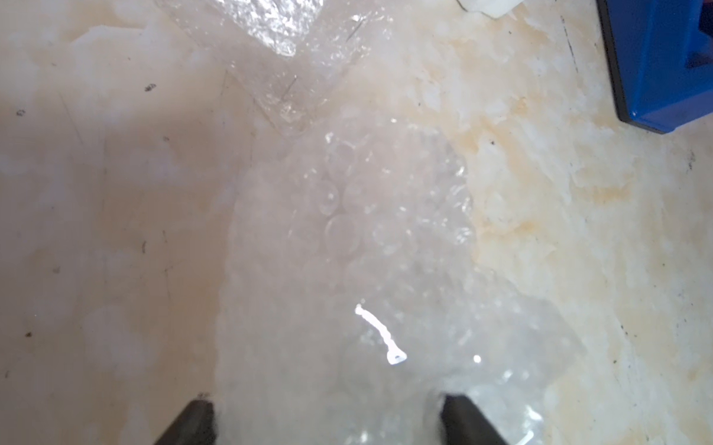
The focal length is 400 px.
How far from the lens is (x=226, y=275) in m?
0.145

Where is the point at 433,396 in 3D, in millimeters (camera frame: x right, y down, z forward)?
(23, 50, 129)

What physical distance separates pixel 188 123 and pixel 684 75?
0.323 m

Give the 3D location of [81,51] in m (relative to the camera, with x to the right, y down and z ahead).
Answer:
(-0.098, -0.057, 0.129)

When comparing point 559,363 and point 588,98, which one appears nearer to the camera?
point 559,363

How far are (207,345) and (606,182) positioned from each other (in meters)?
0.279

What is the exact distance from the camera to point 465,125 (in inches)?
8.87

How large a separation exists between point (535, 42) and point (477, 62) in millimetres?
65

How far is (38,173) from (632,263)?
336mm

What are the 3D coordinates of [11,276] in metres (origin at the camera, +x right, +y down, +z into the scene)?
(-0.104, 0.015, 0.112)

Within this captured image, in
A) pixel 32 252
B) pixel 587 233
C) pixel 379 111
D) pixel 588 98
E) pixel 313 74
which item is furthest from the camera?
pixel 588 98

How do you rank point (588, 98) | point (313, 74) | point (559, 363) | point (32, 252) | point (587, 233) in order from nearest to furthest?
point (32, 252) < point (313, 74) < point (559, 363) < point (587, 233) < point (588, 98)

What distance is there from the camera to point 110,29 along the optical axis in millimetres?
135

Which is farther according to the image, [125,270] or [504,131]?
[504,131]

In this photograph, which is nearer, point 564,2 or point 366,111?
point 366,111

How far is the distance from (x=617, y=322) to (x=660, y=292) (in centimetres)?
6.1

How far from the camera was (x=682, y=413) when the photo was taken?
287 mm

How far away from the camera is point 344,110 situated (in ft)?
0.601

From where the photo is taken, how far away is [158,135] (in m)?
0.139

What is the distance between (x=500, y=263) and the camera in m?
0.222

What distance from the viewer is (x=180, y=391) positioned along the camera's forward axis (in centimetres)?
13.3

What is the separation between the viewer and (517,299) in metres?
0.224

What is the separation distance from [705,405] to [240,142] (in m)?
0.354
